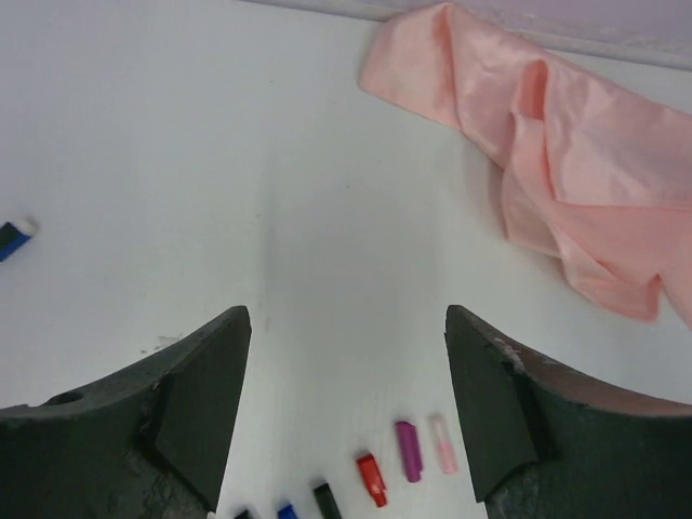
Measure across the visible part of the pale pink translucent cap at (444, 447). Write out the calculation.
Physical span ≈ 4.4 cm
Edge pixels: (436, 414), (450, 473)
Span in pixels = √((450 − 436)² + (473 − 414)²) = 61 px
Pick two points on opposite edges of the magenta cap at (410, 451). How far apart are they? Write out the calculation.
Physical span ≈ 4.3 cm
Edge pixels: (404, 421), (417, 482)
Span in pixels = √((417 − 404)² + (482 − 421)²) = 62 px
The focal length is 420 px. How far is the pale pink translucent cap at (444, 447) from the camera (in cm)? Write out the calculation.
Depth = focal length × physical span / span in pixels = 420 × 4.4 / 61 = 30.3 cm
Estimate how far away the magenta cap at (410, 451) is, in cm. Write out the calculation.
Depth = focal length × physical span / span in pixels = 420 × 4.3 / 62 = 29.1 cm
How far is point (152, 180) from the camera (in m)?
0.30
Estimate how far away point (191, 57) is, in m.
0.32
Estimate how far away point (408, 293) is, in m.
0.33
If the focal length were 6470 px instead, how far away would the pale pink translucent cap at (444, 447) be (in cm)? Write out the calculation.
Depth = focal length × physical span / span in pixels = 6470 × 4.4 / 61 = 466.7 cm
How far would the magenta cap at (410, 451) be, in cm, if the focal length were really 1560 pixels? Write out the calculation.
Depth = focal length × physical span / span in pixels = 1560 × 4.3 / 62 = 108.2 cm
